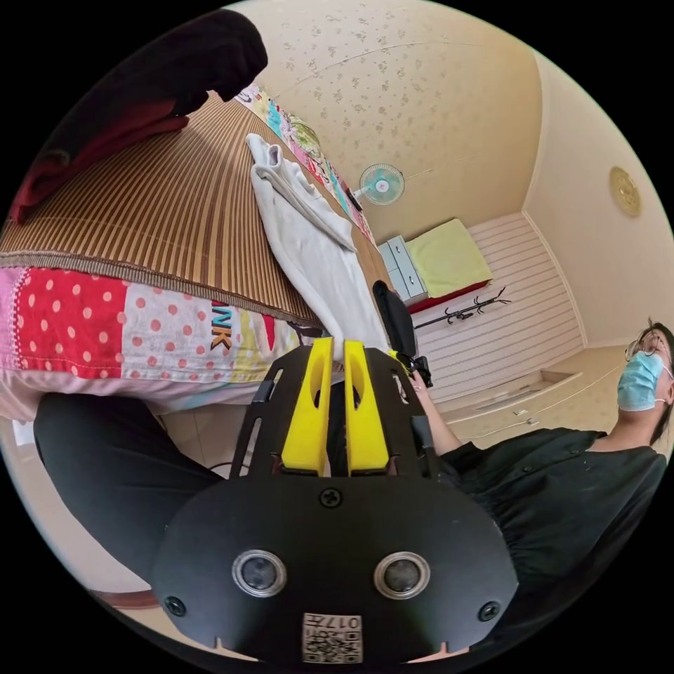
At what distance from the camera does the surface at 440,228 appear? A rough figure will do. around 2.4 meters
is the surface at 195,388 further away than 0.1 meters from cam yes
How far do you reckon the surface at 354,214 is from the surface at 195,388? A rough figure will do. around 1.6 meters
